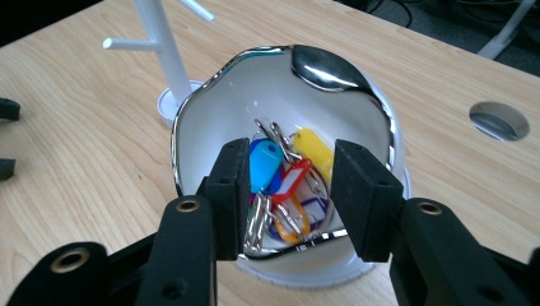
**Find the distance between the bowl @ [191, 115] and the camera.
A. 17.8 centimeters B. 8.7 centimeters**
A

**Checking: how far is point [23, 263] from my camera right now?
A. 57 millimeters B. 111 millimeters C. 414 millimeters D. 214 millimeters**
D

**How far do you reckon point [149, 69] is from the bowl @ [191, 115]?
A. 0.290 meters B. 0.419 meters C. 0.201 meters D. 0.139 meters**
C

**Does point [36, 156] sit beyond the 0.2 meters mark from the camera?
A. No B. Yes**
B

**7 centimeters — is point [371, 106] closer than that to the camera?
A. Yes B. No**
B

